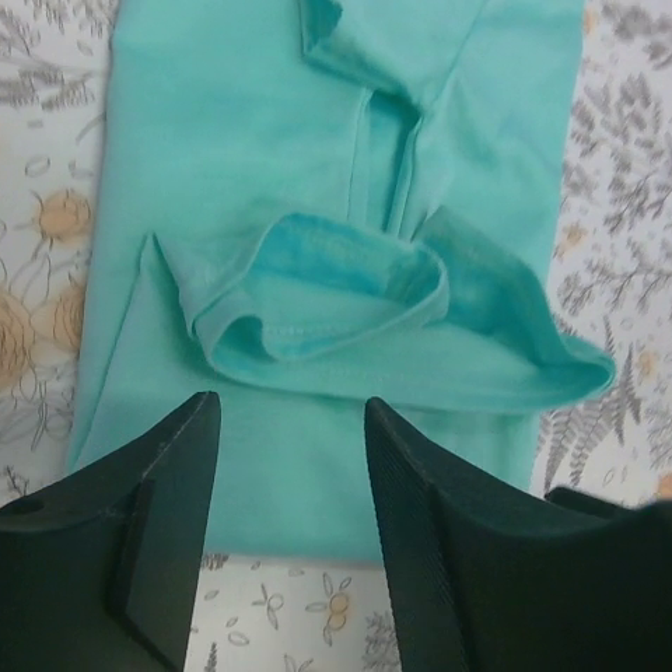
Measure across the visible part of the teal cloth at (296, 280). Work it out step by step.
True size ≈ 18.4 cm
Edges: (90, 280), (539, 280)
Size in pixels = 539 - 90 = 449 px
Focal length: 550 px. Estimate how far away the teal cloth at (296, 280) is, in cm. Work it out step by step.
Distance = focal length × true size / size in pixels = 550 × 18.4 / 449 = 22.5 cm
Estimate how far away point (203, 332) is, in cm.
18.5
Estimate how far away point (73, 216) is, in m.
0.205
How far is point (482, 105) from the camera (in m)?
0.279
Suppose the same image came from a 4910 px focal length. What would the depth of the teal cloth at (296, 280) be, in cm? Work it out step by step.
Distance = focal length × true size / size in pixels = 4910 × 18.4 / 449 = 201.2 cm
